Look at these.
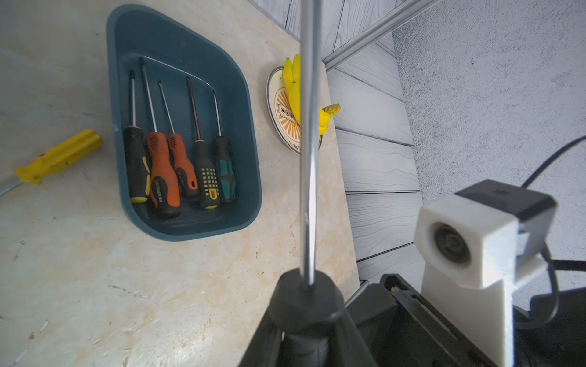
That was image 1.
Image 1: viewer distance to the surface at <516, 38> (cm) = 48.1
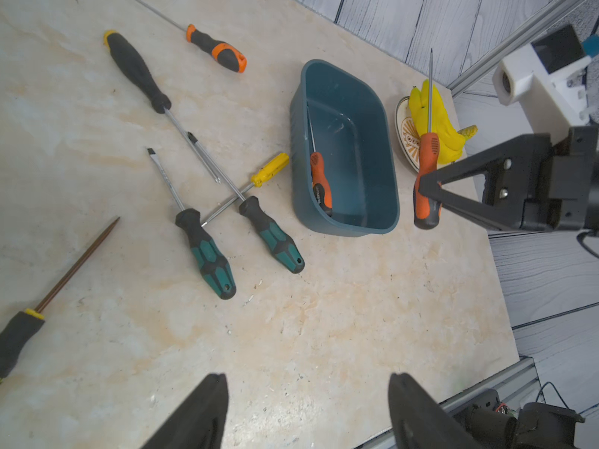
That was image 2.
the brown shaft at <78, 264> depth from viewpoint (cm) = 22.7
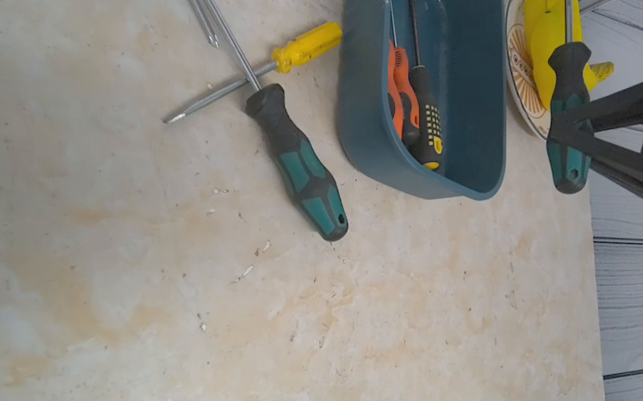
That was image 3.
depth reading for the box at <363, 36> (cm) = 30.3
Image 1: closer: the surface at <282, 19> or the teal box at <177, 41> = teal box at <177, 41>
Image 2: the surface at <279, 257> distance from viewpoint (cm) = 30.9
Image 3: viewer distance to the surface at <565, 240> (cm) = 59.2
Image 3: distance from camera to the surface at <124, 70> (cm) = 23.0
